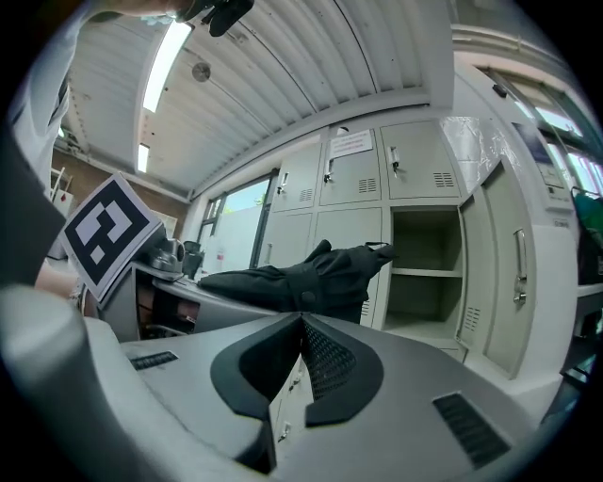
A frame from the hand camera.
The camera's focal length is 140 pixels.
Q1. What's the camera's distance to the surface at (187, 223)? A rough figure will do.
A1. Approx. 341 centimeters.

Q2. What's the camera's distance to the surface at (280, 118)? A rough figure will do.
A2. Approx. 150 centimeters.

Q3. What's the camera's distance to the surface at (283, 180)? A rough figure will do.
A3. Approx. 80 centimeters.

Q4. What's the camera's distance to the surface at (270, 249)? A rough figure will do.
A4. Approx. 70 centimeters.

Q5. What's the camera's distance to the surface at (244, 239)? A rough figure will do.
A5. Approx. 209 centimeters.

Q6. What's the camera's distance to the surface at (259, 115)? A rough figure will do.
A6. Approx. 146 centimeters.

